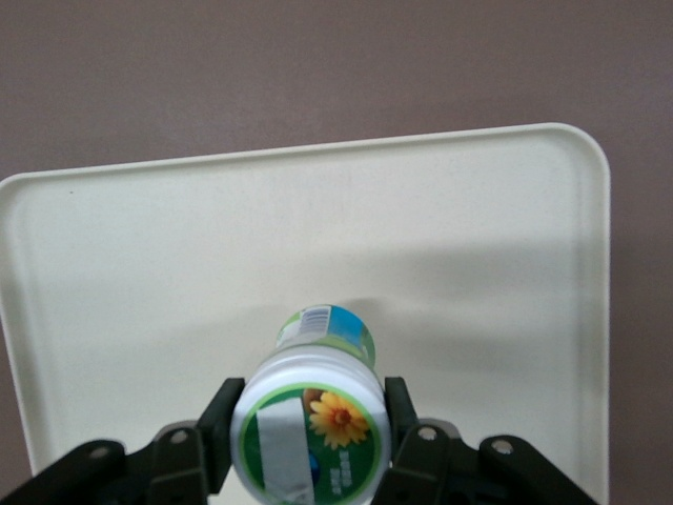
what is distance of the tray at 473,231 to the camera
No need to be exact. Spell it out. twenty-five centimetres
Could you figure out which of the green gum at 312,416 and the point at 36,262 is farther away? the point at 36,262
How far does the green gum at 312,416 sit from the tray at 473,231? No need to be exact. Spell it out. seventeen centimetres
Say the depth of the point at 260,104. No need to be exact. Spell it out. twenty-five centimetres
